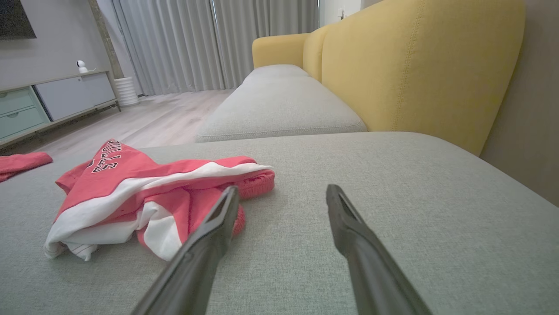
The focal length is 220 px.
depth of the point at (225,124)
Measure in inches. 26.6 inches
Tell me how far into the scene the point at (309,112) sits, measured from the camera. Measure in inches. 27.1 inches
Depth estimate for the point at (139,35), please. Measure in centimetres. 329.2 centimetres
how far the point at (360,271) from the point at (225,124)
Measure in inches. 26.2 inches
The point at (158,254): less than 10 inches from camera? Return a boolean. true
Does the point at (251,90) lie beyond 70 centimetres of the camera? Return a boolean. true
